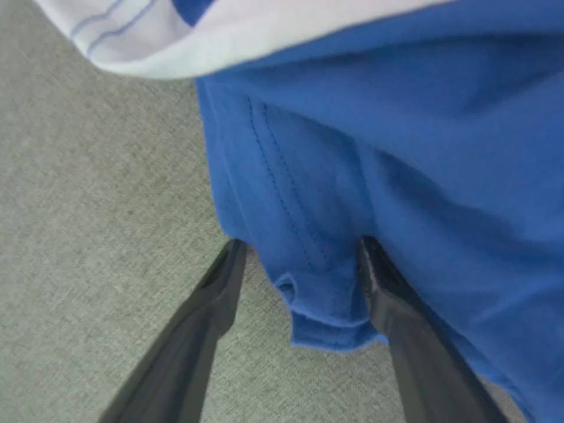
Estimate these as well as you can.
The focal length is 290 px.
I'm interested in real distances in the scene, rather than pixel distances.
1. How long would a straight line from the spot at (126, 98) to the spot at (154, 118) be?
1.4 centimetres
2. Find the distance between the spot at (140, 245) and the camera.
11.8 centimetres
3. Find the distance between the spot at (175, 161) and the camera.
10.9 centimetres
